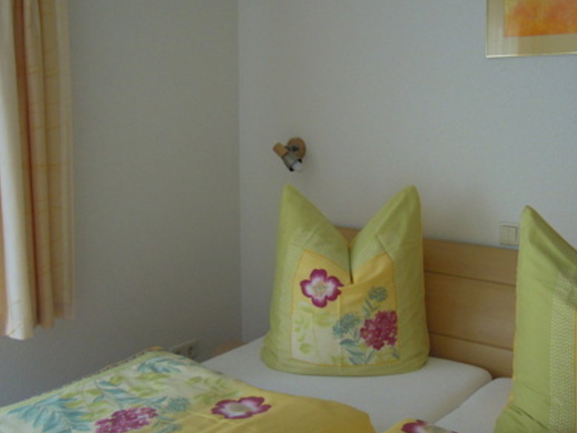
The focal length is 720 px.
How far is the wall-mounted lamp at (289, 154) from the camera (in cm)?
332.5
